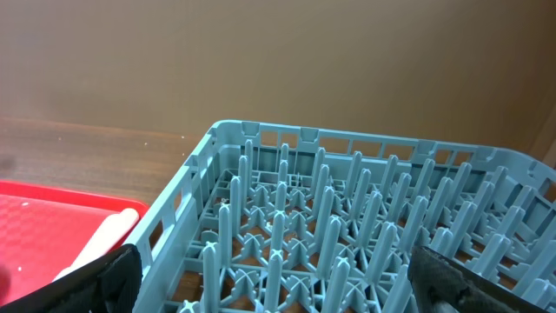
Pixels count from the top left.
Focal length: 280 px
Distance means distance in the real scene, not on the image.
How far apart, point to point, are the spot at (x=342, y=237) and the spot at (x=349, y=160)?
5.6 in
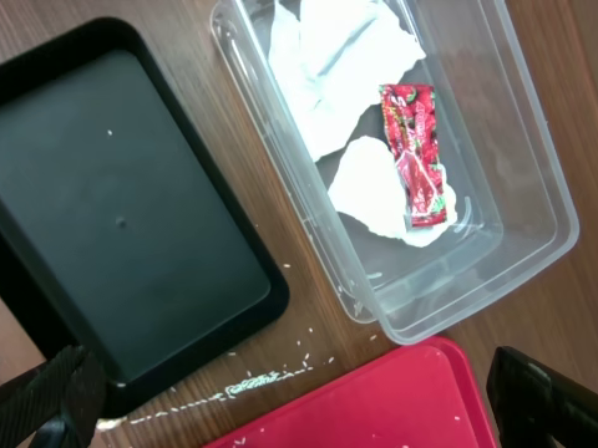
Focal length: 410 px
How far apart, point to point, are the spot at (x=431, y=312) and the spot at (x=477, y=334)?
6.1 in
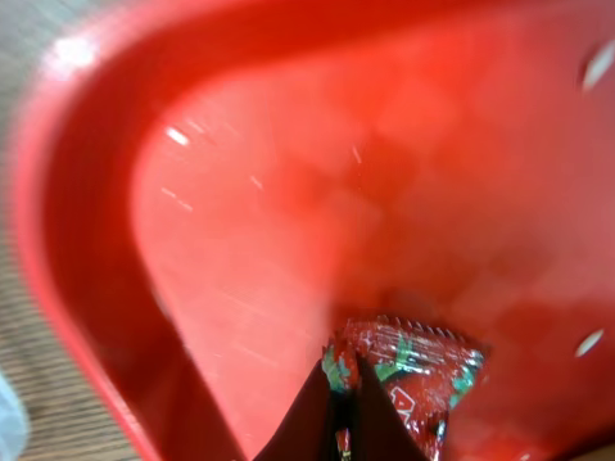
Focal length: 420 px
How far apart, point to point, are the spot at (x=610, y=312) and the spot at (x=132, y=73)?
4.4 in
